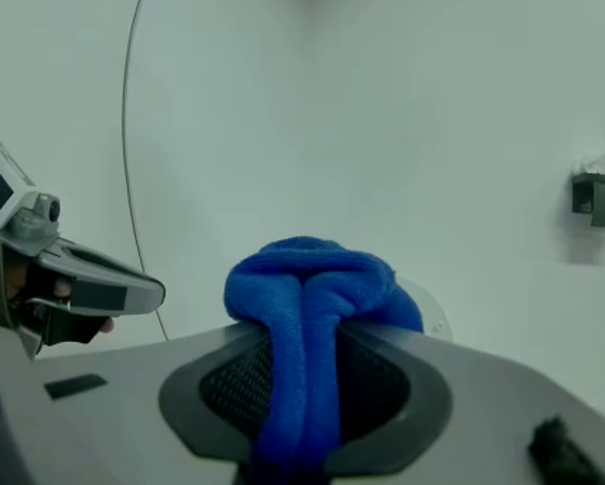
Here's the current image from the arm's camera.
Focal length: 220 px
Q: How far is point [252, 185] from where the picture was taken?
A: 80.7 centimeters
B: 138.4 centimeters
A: A
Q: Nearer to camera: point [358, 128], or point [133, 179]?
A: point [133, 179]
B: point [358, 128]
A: A
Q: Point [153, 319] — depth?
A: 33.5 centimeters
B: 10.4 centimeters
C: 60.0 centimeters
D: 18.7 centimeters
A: C
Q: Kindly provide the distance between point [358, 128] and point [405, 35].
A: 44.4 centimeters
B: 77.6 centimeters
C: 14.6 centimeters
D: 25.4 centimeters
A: A
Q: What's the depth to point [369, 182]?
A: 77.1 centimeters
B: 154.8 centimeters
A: A
